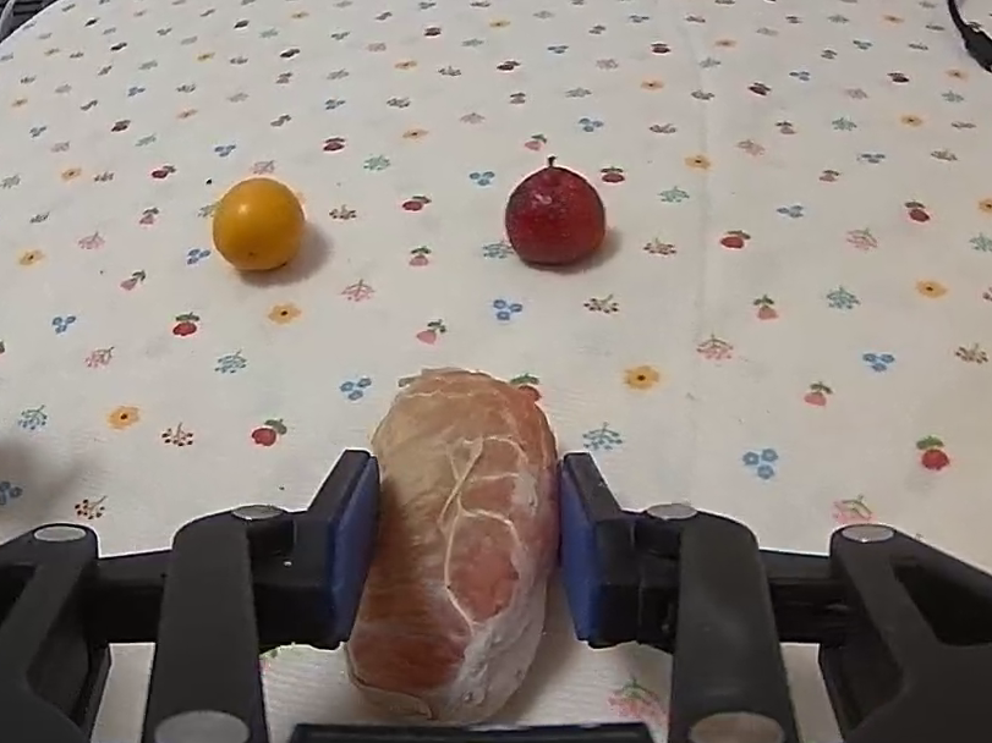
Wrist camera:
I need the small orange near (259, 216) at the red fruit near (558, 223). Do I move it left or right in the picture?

Right.

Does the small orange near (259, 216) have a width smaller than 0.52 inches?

No.

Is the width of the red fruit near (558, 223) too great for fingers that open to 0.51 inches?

Yes.

